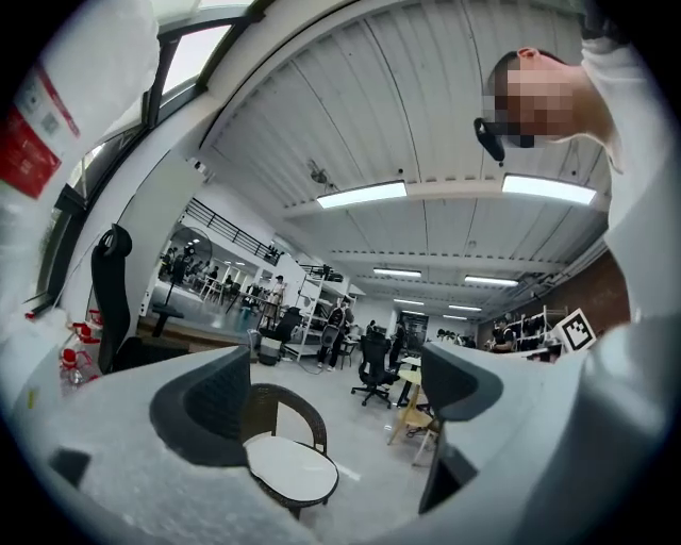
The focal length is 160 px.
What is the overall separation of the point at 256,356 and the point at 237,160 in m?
3.286

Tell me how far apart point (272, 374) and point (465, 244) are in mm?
3911

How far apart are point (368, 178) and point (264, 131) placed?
1497mm

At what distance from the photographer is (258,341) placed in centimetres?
286.6

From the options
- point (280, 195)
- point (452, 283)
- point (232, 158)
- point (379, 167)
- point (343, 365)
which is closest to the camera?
point (379, 167)

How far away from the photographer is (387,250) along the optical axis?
11.814ft

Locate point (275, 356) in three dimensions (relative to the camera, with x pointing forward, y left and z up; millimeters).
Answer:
(2422, 1123, -1514)

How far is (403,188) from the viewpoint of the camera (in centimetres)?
152.0

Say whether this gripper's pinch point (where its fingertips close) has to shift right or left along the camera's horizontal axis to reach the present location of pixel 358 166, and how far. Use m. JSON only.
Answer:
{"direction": "right", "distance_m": 0.211}

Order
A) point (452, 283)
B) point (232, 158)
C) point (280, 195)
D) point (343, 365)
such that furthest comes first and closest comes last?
point (452, 283) > point (343, 365) > point (280, 195) > point (232, 158)

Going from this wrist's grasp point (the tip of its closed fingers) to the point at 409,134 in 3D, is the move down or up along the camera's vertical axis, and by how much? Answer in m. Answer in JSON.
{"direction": "up", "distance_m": 1.391}

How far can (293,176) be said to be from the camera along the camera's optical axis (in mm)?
2236

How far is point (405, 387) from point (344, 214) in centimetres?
312.0

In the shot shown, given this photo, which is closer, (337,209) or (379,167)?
(379,167)

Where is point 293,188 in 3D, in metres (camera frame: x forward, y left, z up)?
(2.505, 0.810, 1.346)

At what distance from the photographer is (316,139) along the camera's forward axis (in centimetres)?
158.6

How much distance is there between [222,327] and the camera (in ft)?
8.556

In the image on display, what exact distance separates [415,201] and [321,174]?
1.352 metres

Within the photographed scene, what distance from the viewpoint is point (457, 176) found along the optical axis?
57.84 inches

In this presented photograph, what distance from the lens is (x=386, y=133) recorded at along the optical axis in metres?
1.326

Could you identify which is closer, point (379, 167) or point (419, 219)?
point (379, 167)

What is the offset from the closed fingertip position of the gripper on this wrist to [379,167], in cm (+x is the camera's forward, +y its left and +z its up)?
(163.6, -46.5, 128.2)

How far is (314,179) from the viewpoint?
5.619ft

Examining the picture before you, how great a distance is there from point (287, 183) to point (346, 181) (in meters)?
1.024

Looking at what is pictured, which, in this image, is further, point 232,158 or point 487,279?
point 487,279

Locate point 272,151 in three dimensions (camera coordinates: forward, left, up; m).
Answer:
(1.845, 0.945, 1.622)

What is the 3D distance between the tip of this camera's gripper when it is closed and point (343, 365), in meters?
4.146
